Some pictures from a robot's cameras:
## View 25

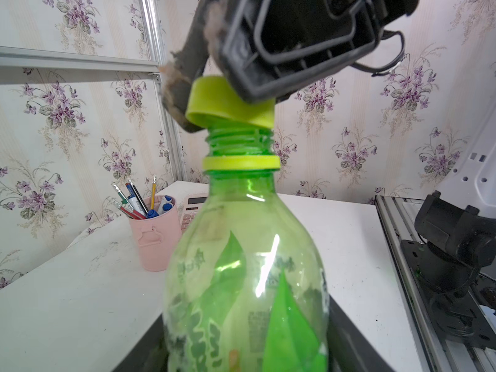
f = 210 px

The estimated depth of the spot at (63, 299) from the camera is 38cm.
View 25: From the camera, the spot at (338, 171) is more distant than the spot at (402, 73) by 15cm.
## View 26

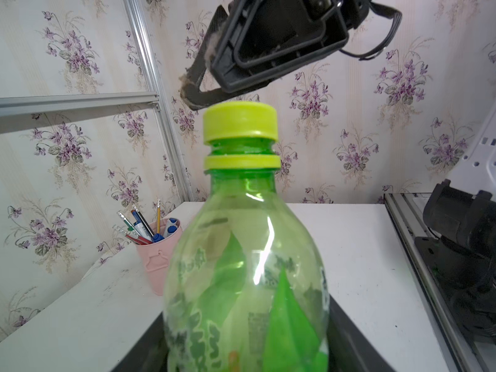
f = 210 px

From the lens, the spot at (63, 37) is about 54cm away.
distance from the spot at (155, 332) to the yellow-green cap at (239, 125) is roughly 7cm
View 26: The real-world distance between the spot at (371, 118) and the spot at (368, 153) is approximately 9cm.
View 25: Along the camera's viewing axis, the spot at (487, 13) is 43cm out.
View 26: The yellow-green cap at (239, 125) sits 7cm from the camera.
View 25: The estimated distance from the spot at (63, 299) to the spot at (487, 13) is 101cm.
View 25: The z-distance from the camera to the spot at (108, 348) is 30cm.
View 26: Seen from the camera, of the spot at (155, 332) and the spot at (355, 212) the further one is the spot at (355, 212).
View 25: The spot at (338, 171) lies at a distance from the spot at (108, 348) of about 67cm.
